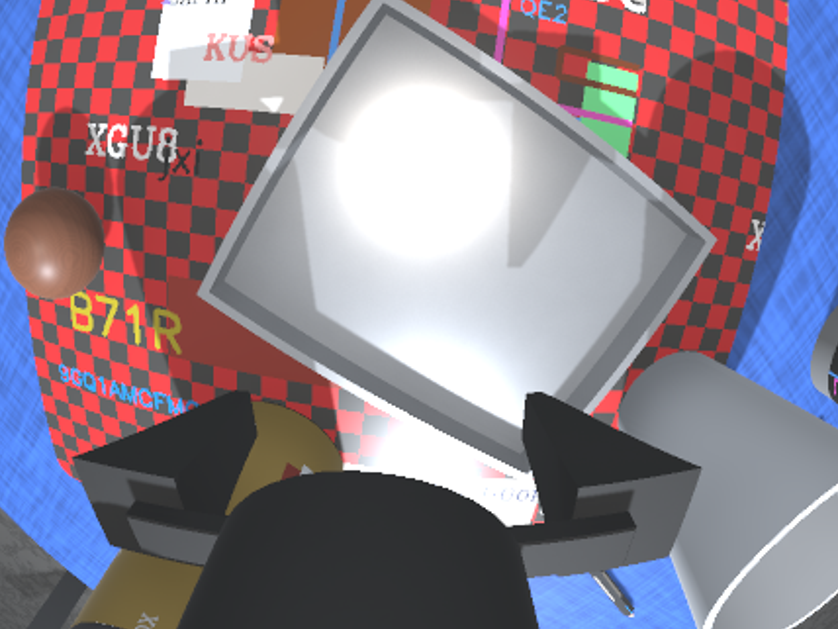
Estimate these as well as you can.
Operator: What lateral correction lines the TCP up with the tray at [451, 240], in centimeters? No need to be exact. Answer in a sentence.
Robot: The arm's lateral step to align the jaws with the tray at [451, 240] is 2 cm to the right.
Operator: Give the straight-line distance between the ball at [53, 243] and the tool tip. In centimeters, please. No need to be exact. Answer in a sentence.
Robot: Measured from the fingertips, the ball at [53, 243] is 13 cm away.
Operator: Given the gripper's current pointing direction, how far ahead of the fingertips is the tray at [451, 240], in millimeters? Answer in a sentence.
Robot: The gripper's remaining advance to be level with the tray at [451, 240] is 44 mm.
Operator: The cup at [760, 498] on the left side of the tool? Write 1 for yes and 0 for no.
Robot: 0
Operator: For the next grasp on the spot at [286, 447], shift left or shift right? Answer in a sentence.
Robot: Relative to the gripper, the spot at [286, 447] is on the left.
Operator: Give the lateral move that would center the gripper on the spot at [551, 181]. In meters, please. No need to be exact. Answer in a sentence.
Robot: The side offset from the fingertips to the spot at [551, 181] works out to 0.06 m to the right.
